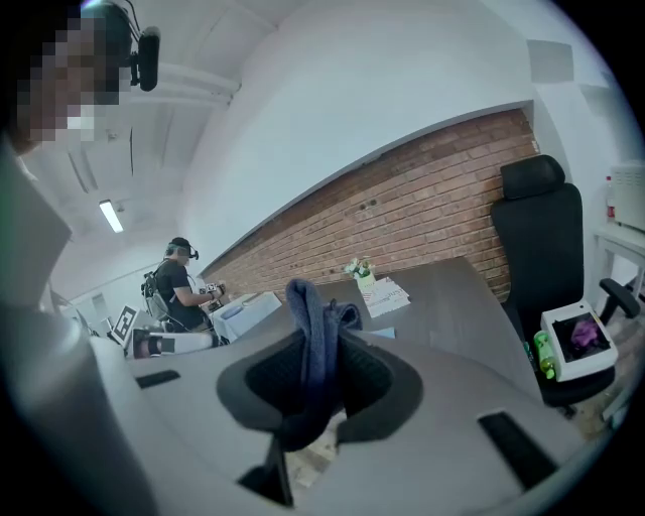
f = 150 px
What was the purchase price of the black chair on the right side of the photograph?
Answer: The price of the chair cannot be determined from the photograph.
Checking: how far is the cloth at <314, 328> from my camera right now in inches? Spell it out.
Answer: four inches
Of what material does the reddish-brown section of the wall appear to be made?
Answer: Bricks and mortar
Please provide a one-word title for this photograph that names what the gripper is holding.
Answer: Cloth
